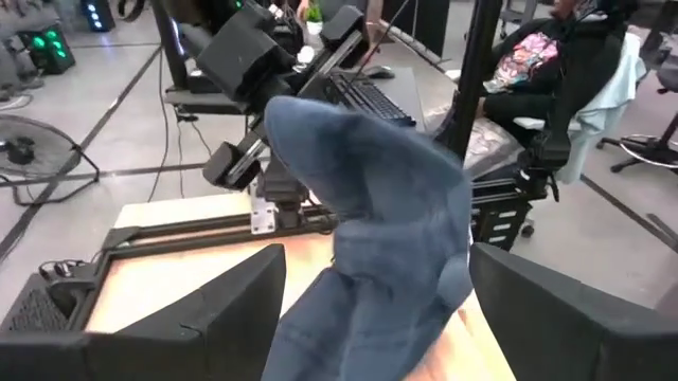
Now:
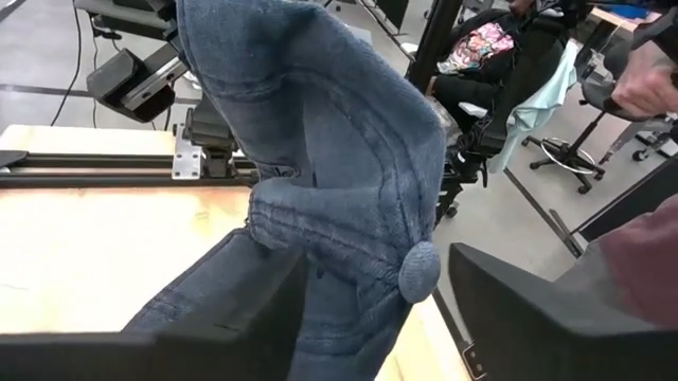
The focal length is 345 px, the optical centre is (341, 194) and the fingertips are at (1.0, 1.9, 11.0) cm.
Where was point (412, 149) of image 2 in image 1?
[445, 193]
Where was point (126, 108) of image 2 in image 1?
[229, 184]
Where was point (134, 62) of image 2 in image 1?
[231, 151]
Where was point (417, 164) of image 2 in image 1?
[449, 203]
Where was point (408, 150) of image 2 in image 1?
[443, 194]
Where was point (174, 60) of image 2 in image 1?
[257, 142]
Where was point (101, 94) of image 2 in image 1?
[212, 178]
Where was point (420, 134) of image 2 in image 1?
[450, 182]
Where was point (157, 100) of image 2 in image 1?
[249, 172]
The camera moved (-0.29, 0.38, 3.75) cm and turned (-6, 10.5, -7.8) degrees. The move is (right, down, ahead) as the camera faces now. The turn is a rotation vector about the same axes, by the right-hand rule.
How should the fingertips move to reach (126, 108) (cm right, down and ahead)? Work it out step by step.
Match in image 1: (229, 184)
Lens distortion: small, but the parallax is too slight for a reliable depth
Estimated depth: about 22.5 cm
Right of the camera: about -14.2 cm
Down from the camera: about -5.7 cm
Offset = (right, down, depth) - fingertips = (-14.2, -5.7, 22.5) - (1.0, 1.9, 11.0) = (-15.2, -7.6, 11.5) cm
If I closed now, would that point be between the fingertips? no
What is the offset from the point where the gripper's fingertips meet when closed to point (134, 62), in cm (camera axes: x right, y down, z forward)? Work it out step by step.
Match in image 1: (231, 151)
Lens distortion: small, but the parallax is too slight for a reliable depth
Estimated depth: about 21.6 cm
Right of the camera: about -13.2 cm
Down from the camera: about -8.3 cm
Offset = (right, down, depth) - fingertips = (-13.2, -8.3, 21.6) - (1.0, 1.9, 11.0) = (-14.2, -10.2, 10.6) cm
If I closed now, would that point be between the fingertips? no
